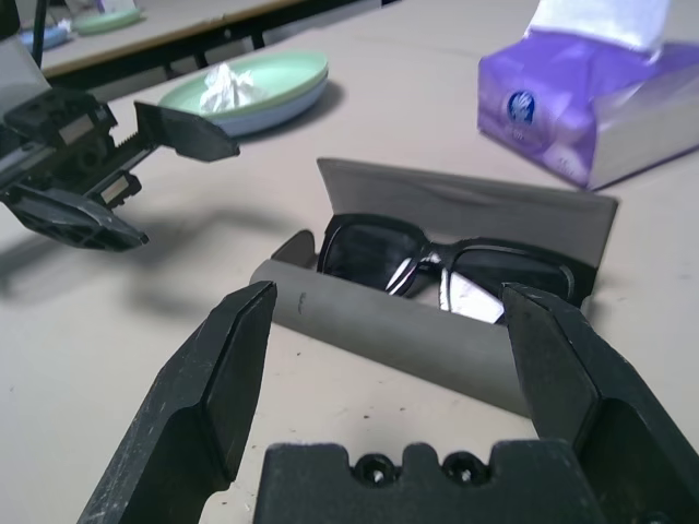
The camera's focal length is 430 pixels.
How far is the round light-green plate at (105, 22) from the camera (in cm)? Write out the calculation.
Physical size: about 15.9 cm
Edges: (73, 28), (141, 17)
Apparent size = sqrt((141 - 73)^2 + (28 - 17)^2) = 69 px
Distance from the camera = focal length * physical size / apparent size = 430 * 15.9 / 69 = 99.1 cm
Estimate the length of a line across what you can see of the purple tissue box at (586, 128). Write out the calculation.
Physical size: about 9.5 cm
Edges: (582, 185), (594, 40)
Apparent size = sqrt((594 - 582)^2 + (185 - 40)^2) = 145 px
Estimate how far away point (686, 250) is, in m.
0.218
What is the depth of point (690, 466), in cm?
6.3
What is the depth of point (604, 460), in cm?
7.8
